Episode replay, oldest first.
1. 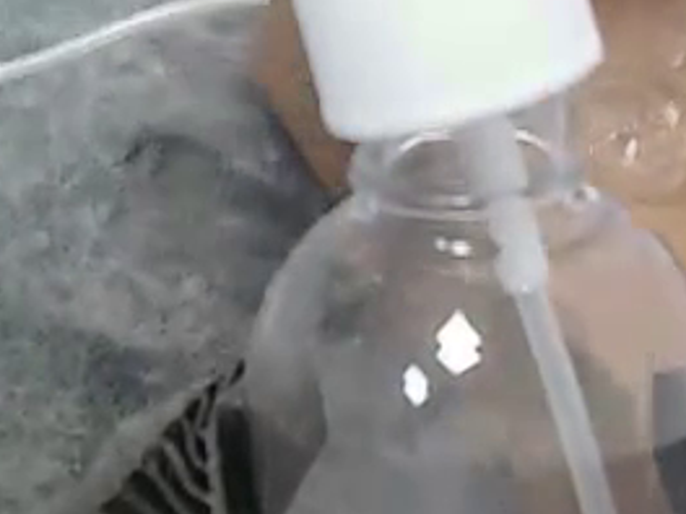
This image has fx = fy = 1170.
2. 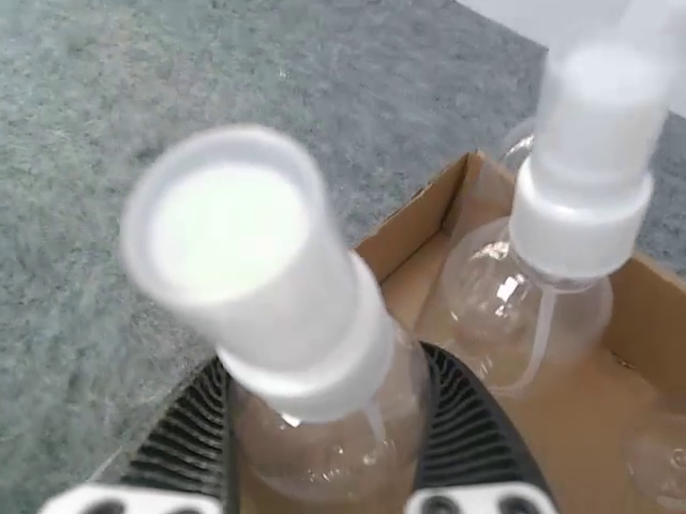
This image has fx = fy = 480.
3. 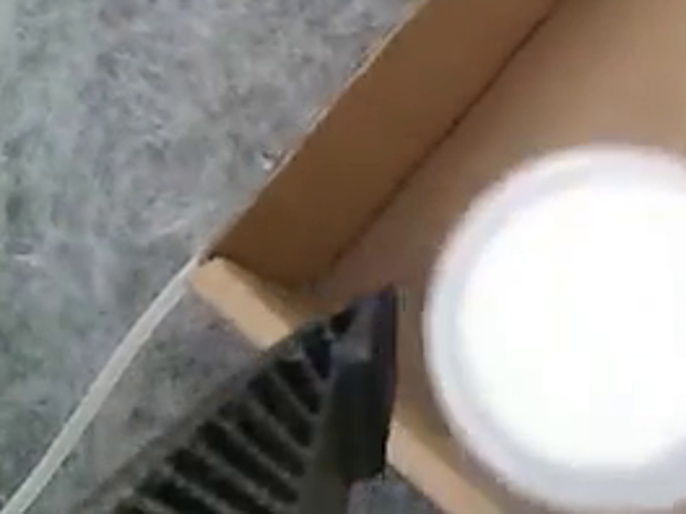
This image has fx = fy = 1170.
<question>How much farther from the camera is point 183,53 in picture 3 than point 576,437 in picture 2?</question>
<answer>40 millimeters</answer>
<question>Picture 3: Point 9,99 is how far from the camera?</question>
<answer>290 millimeters</answer>
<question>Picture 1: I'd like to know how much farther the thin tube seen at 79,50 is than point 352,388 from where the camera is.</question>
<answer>190 millimeters</answer>
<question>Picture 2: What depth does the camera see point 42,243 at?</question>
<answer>270 millimeters</answer>
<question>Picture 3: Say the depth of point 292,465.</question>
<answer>110 millimeters</answer>
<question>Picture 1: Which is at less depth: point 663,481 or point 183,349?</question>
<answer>point 663,481</answer>
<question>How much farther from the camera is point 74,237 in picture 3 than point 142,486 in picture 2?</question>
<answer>201 millimeters</answer>
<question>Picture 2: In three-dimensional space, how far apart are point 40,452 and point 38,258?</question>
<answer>104 millimeters</answer>
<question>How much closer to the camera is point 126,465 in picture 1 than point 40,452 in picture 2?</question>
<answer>102 millimeters</answer>
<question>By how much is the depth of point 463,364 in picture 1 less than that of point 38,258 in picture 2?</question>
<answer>160 millimeters</answer>
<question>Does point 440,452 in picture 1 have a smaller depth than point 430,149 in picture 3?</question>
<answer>yes</answer>
